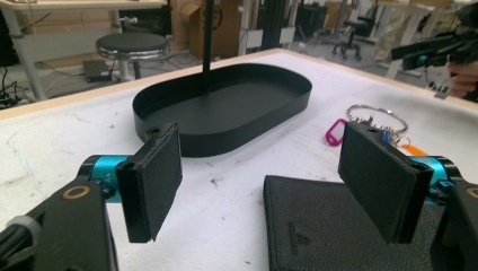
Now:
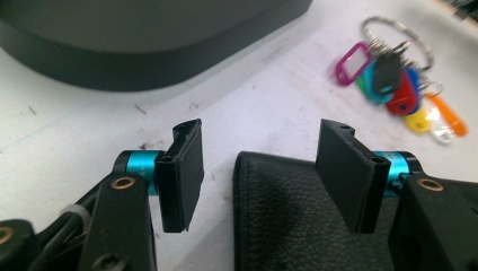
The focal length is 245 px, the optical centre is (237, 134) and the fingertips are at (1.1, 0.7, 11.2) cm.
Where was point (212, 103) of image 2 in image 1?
[248, 159]
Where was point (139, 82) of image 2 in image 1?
[206, 150]
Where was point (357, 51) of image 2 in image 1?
[339, 124]
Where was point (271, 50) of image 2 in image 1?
[282, 131]
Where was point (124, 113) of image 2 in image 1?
[201, 166]
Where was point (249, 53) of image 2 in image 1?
[268, 134]
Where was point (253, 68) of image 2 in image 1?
[271, 141]
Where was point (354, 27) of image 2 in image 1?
[341, 113]
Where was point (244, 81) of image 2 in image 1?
[266, 148]
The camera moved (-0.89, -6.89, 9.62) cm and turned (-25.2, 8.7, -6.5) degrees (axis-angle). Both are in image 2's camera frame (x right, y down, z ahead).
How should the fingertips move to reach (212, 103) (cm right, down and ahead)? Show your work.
In image 1: (248, 159)
Lens distortion: small
Corrected for the turn = (248, 159) rotated by (25.2, -8.7, 6.5) degrees = (213, 47)
Disparity in y = 47 - 103 = -56 px
Pixels from centre = 47 - 134 = -87 px
Depth = (focal length · move down - pixels from centre · move ahead) / disparity = (245 · (-6.89) - (-87) · 9.62) / (-56) = (-1688.05 - (-836.94)) / (-56) = -851.11 / (-56) = 15.2 cm
Right of the camera = (x - centre x) · depth / focal length = (212 - 237) · 15.2 / 245 = -1.6 cm
Down from the camera = (y - centre y) · depth / focal length = (103 - 134) · 15.2 / 245 = -1.9 cm
Offset = (right, down, depth) - fingertips = (-1.6, -1.9, 15.2) - (1.1, 0.7, 11.2) = (-2.7, -2.6, 4.0) cm
Would the fingertips close on that exact spot? no
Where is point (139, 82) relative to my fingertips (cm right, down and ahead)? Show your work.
In image 1: (206, 150)
Lens distortion: small
Corrected for the turn = (206, 150) rotated by (25.2, -8.7, 6.5) degrees = (167, 30)
Disparity in y = 30 - 82 = -52 px
Pixels from centre = 30 - 134 = -104 px
Depth = (focal length · move down - pixels from centre · move ahead) / disparity = (245 · (-6.89) - (-104) · 9.62) / (-52) = (-1688.05 - (-1000.48)) / (-52) = -687.57 / (-52) = 13.2 cm
Right of the camera = (x - centre x) · depth / focal length = (139 - 237) · 13.2 / 245 = -5.3 cm
Down from the camera = (y - centre y) · depth / focal length = (82 - 134) · 13.2 / 245 = -2.8 cm
Offset = (right, down, depth) - fingertips = (-5.3, -2.8, 13.2) - (1.1, 0.7, 11.2) = (-6.4, -3.5, 2.0) cm
Would the fingertips close on that exact spot? no
